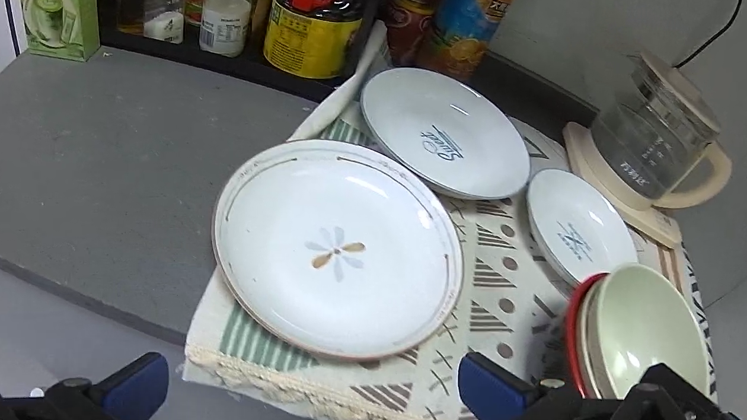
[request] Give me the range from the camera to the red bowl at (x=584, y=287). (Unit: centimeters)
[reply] 29.3 centimeters
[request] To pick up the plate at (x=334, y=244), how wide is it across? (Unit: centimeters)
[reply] 19.1 centimeters
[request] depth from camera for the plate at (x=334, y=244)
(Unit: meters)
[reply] 0.351 meters
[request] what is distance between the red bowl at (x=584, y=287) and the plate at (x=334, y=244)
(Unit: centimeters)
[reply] 20.3 centimeters
